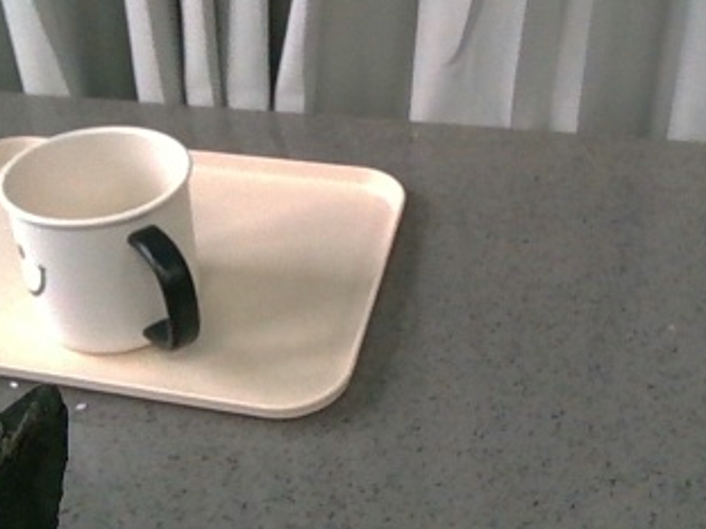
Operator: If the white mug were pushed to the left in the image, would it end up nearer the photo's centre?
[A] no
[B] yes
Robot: [A] no
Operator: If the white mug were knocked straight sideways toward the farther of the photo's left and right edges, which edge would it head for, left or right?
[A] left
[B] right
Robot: [B] right
